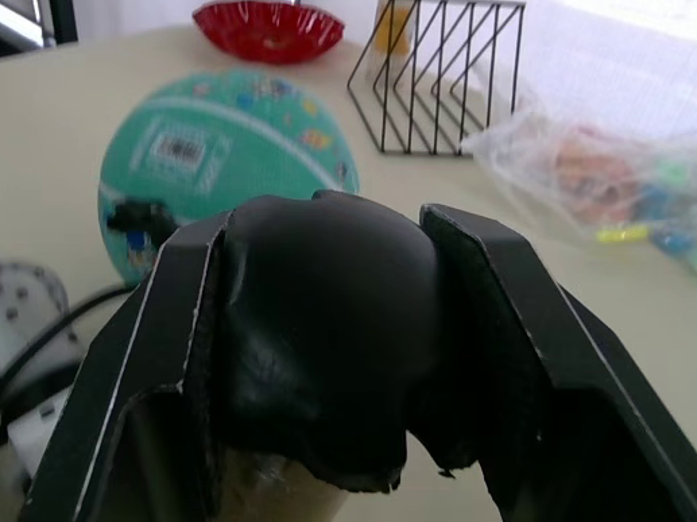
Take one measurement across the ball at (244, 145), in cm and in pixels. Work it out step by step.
Physical size ≈ 14.8 cm
Endpoints: (99, 204), (327, 112)
Apparent size = sqrt((327 - 99)^2 + (204 - 112)^2) = 246 px
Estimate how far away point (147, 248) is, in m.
0.288
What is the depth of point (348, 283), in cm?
6.7
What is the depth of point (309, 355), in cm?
6.3
